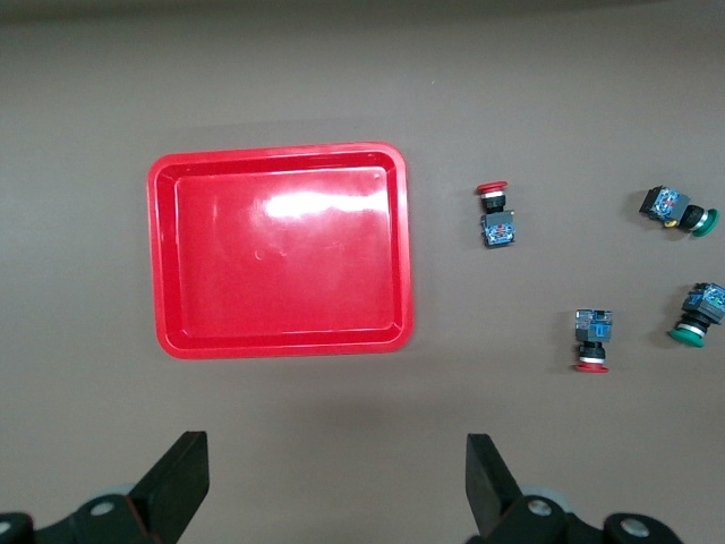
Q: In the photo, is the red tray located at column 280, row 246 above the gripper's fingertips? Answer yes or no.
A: Yes.
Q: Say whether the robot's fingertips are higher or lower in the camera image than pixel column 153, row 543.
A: Higher.
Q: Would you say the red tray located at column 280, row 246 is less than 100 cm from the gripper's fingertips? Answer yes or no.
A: Yes.
